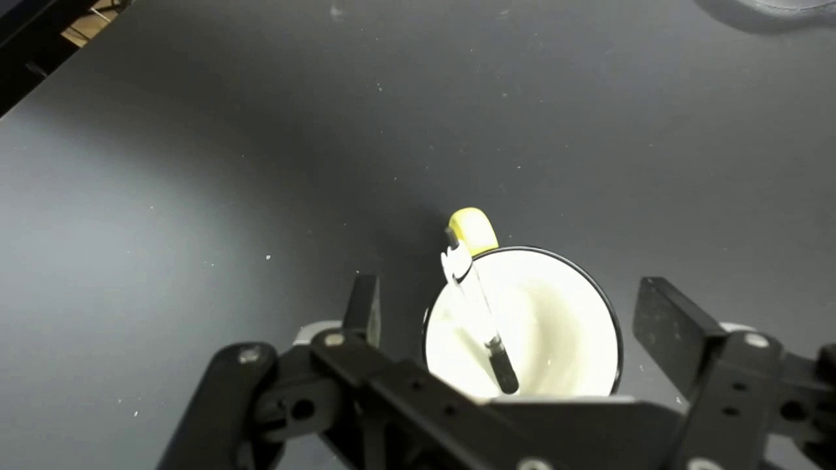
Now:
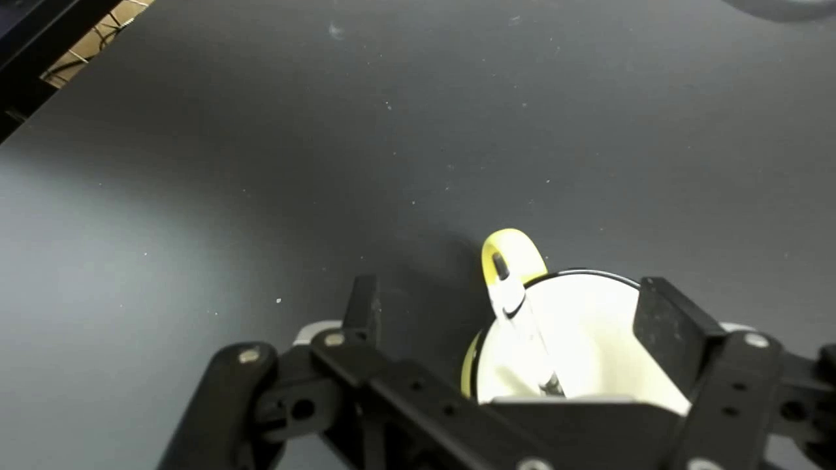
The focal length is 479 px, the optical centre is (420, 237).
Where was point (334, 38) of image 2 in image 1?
[334, 19]
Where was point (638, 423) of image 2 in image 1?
on the gripper
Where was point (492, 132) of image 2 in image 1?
[473, 118]
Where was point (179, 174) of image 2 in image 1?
[184, 137]
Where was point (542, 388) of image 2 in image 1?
[487, 345]
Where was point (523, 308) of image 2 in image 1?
[470, 275]
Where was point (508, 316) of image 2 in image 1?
[457, 281]
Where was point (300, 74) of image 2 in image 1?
[300, 51]
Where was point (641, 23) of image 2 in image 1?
[622, 25]
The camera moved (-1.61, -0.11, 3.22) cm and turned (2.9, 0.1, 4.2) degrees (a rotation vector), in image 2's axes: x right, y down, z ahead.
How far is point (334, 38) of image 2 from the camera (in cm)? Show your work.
Same point in image 1: (334, 19)
Lens distortion: small
With the camera's turn undone = (334, 19) rotated by (-2.9, -0.1, -4.2) degrees = (320, 54)
Shift in y = 54 − 38 = 16 px
Pixels from centre = 54 − 237 = -183 px
Depth = (focal length × move down − pixels from centre × move ahead) ÷ shift = (479 × (-0.11) − (-183) × 3.22) ÷ 16 = (-52.69 − (-589.26)) ÷ 16 = 536.57 ÷ 16 = 33.5 cm
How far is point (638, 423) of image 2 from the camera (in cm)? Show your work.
Same point in image 1: it moves with the camera, so can't triangulate
Depth by eye ≈ 9.0 cm
